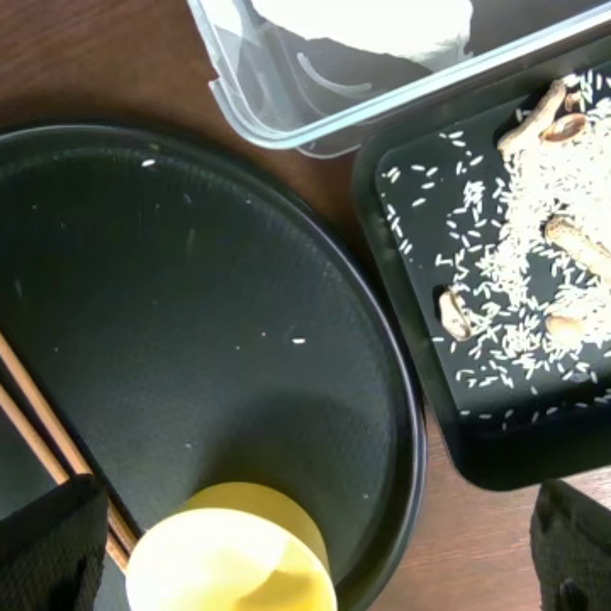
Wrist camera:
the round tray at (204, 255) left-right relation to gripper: left
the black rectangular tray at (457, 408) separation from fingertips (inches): 9.0
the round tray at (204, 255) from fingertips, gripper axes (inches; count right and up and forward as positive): -2.5, -1.2, 8.4
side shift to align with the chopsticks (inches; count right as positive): -7.2
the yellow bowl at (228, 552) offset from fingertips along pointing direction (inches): 7.1
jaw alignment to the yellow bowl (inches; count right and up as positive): -2.2, -8.6
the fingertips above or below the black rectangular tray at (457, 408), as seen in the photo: below
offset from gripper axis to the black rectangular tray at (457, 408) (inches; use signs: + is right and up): 3.1, -4.3
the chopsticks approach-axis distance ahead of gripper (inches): 8.4
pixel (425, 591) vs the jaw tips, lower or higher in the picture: lower
